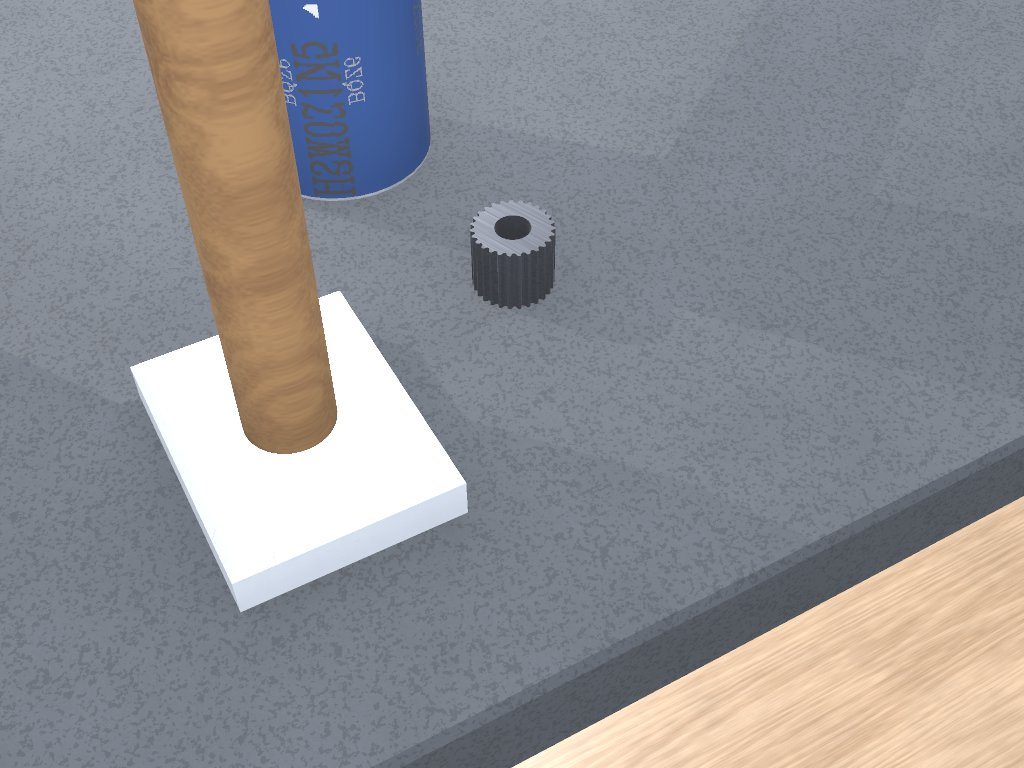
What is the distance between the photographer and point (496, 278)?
33.7cm

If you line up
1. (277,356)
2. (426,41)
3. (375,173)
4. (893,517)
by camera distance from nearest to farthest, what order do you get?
(277,356) → (893,517) → (375,173) → (426,41)

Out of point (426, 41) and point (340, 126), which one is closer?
point (340, 126)

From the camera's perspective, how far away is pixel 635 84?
41.1 centimetres

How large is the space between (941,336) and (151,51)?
214mm

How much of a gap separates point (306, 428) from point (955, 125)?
23.1 cm

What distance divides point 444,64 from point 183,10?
0.220 m

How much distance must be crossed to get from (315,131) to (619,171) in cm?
9.2

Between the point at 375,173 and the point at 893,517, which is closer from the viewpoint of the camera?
the point at 893,517

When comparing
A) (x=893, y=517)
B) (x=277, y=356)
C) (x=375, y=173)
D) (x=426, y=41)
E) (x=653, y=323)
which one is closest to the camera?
(x=277, y=356)

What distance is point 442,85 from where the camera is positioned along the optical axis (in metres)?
0.412

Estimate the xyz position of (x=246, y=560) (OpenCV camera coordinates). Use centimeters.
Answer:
(-5.6, 3.7, 27.1)

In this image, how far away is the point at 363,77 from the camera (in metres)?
0.340

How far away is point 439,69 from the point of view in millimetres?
418

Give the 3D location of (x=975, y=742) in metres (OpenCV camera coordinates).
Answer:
(0.353, 0.273, 0.974)

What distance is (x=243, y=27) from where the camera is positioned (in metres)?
0.213

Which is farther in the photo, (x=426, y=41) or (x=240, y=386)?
(x=426, y=41)

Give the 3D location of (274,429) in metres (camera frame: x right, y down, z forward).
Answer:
(-0.053, 0.010, 0.284)

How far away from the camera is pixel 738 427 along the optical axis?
0.314 m

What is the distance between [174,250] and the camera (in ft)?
1.180

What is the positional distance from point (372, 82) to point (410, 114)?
2.1 centimetres

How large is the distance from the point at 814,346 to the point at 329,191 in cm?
14.2

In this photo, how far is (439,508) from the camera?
0.288 metres
